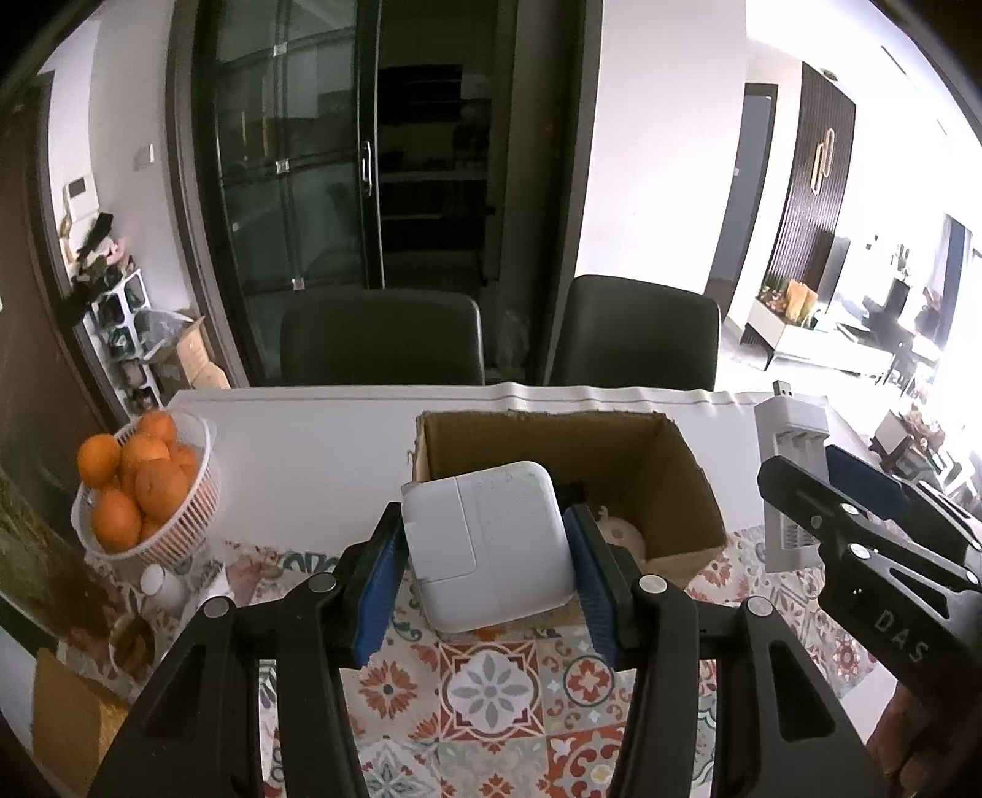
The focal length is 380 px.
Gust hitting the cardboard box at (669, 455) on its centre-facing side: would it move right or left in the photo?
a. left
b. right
b
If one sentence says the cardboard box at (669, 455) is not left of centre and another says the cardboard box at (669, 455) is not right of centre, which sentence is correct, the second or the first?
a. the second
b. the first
b
